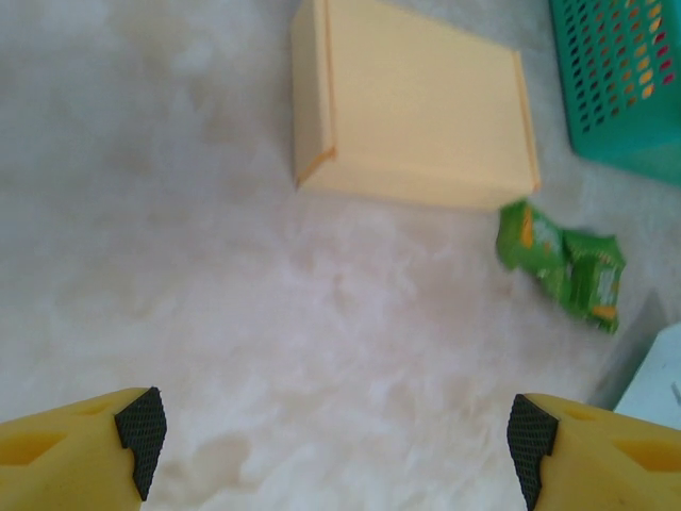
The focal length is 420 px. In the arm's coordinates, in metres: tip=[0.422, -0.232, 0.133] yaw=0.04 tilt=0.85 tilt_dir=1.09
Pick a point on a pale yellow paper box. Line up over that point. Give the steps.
Pale yellow paper box: pixel (412, 105)
Going straight down, the gripper lands at: (212, 388)
Gap right in the image ~ 0.086 m
Gap up in the image ~ 0.150 m
Image right, in the arm's axes = (cos(yaw), sin(yaw)) = (cos(0.04), sin(0.04)) = (0.999, 0.040)
Image up, in the arm's axes = (-sin(yaw), cos(yaw)) = (-0.040, 0.999)
Move = gap right * image right + gap up * image up = 0.086 * (0.999, 0.040) + 0.150 * (-0.040, 0.999) = (0.080, 0.153) m
Target = tip + move = (0.422, -0.232) + (0.080, 0.153) = (0.502, -0.079) m
Length of the move = sqrt(0.080**2 + 0.153**2) = 0.173 m
Lined up before the move (within 0.02 m)? 0.173 >= 0.02, so no
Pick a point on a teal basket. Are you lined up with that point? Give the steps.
Teal basket: pixel (618, 55)
Going straight down, the gripper lands at: (212, 388)
Gap right in the image ~ 0.271 m
Gap up in the image ~ 0.241 m
Image right, in the arm's axes = (cos(yaw), sin(yaw)) = (cos(0.04), sin(0.04)) = (0.999, 0.040)
Image up, in the arm's axes = (-sin(yaw), cos(yaw)) = (-0.040, 0.999)
Move = gap right * image right + gap up * image up = 0.271 * (0.999, 0.040) + 0.241 * (-0.040, 0.999) = (0.261, 0.252) m
Target = tip + move = (0.422, -0.232) + (0.261, 0.252) = (0.683, 0.020) m
Length of the move = sqrt(0.261**2 + 0.252**2) = 0.363 m
Lined up (within 0.02 m)? 0.363 >= 0.02, so no
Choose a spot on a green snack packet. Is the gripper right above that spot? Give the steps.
Green snack packet: pixel (528, 240)
Going straight down, the gripper lands at: (212, 388)
Gap right in the image ~ 0.199 m
Gap up in the image ~ 0.095 m
Image right, in the arm's axes = (cos(yaw), sin(yaw)) = (cos(0.04), sin(0.04)) = (0.999, 0.040)
Image up, in the arm's axes = (-sin(yaw), cos(yaw)) = (-0.040, 0.999)
Move = gap right * image right + gap up * image up = 0.199 * (0.999, 0.040) + 0.095 * (-0.040, 0.999) = (0.195, 0.103) m
Target = tip + move = (0.422, -0.232) + (0.195, 0.103) = (0.617, -0.129) m
Length of the move = sqrt(0.195**2 + 0.103**2) = 0.221 m
Lined up (within 0.02 m)? 0.221 >= 0.02, so no
